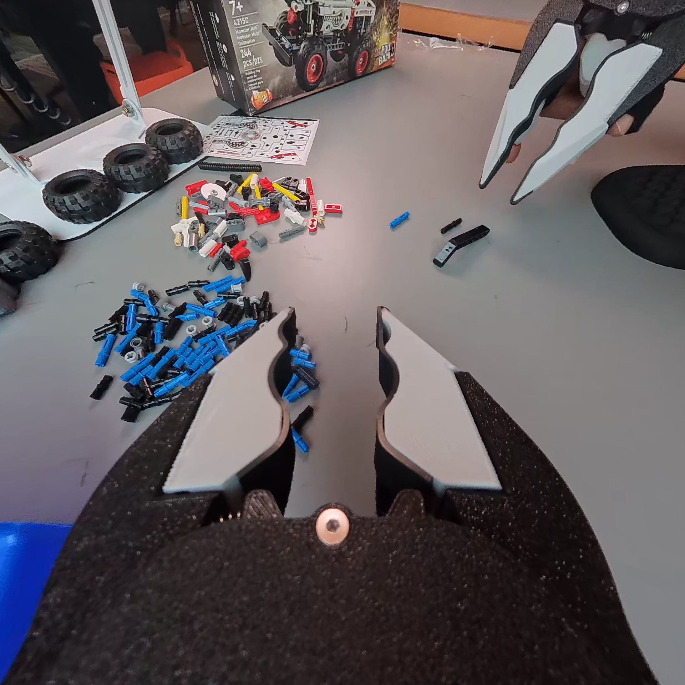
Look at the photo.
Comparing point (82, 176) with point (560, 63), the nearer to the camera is point (560, 63).
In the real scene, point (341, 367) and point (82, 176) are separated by 29.9 centimetres, point to point.
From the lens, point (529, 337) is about 20.6 centimetres away.
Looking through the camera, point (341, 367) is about 19.6 centimetres away.
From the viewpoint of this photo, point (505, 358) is 19.8 centimetres away.
